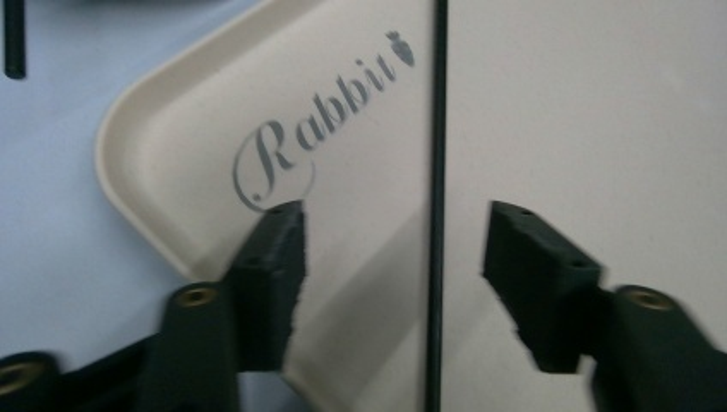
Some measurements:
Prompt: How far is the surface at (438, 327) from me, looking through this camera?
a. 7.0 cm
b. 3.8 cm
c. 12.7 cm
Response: c

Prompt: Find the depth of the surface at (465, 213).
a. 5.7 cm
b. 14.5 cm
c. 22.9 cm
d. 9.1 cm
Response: b

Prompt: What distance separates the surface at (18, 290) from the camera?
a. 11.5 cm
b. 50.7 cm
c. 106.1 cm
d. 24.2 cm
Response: a

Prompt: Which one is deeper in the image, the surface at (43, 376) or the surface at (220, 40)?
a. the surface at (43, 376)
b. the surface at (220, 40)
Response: b

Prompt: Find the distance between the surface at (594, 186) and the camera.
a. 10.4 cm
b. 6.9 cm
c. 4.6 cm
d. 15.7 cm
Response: d

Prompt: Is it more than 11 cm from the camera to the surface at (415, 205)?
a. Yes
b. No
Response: a

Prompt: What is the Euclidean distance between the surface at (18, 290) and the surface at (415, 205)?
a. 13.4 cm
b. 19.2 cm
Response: a

